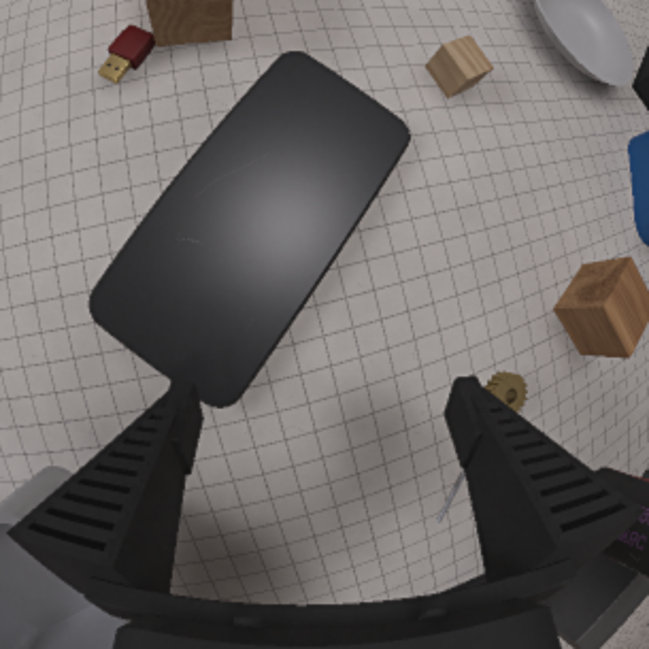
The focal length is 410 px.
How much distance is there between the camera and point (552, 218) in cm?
20.7

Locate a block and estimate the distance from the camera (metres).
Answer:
[605, 307], 0.171 metres

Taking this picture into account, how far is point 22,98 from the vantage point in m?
0.139

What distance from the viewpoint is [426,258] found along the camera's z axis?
0.189 meters

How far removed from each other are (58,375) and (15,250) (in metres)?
0.061

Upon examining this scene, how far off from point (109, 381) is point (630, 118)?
389mm

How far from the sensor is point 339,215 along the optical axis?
0.170 m

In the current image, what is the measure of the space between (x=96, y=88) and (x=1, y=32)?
3.37 inches

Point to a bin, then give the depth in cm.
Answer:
[22, 586], 14.9 cm

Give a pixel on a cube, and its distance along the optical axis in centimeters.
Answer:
(458,67), 16.5 centimeters

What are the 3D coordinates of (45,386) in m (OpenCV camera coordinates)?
(-0.123, 0.035, 0.153)

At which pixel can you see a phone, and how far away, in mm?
[250,228], 162 mm

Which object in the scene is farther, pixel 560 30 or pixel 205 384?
pixel 560 30

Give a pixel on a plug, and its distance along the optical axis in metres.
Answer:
(126, 52), 0.141 metres

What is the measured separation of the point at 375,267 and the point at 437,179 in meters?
0.056

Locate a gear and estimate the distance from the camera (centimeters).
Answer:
(509, 384), 19.2 centimeters

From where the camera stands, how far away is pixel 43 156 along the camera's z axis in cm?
14.5

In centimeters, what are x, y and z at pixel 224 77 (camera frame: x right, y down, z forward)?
(-4.7, -11.5, 16.2)

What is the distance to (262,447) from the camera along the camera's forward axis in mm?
176

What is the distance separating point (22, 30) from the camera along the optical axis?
133mm

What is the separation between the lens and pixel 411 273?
18.7 centimetres
